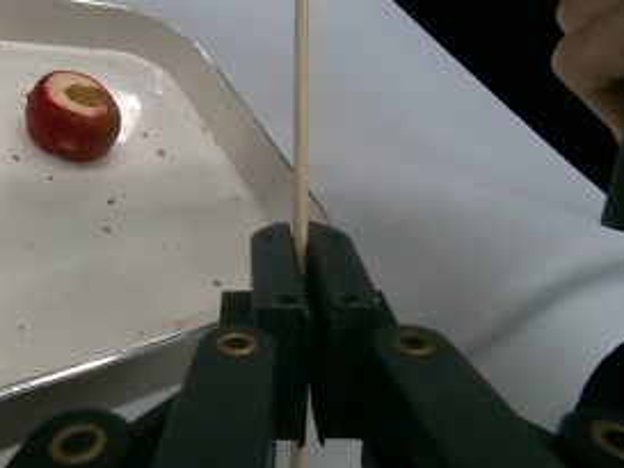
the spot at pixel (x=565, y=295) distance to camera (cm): 27.3
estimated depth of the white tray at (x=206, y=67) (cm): 20.8
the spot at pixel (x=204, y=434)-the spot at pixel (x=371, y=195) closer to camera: spot at pixel (x=204, y=434)
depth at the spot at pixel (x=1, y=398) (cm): 8.6
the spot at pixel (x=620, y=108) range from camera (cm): 12.9
